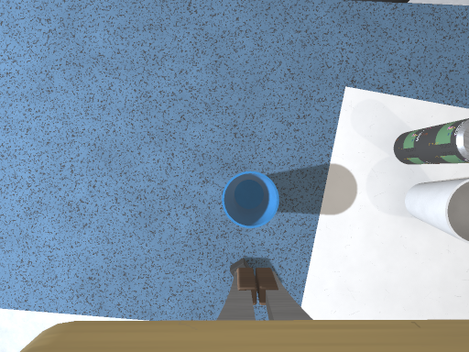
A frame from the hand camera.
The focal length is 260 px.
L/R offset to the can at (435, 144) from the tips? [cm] right by 24.6 centimeters
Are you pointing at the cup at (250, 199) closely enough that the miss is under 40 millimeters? yes
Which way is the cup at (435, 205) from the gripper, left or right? right
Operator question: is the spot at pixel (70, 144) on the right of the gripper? no
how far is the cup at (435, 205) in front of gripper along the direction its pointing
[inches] 8.7 inches
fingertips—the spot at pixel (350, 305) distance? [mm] 400 millimeters
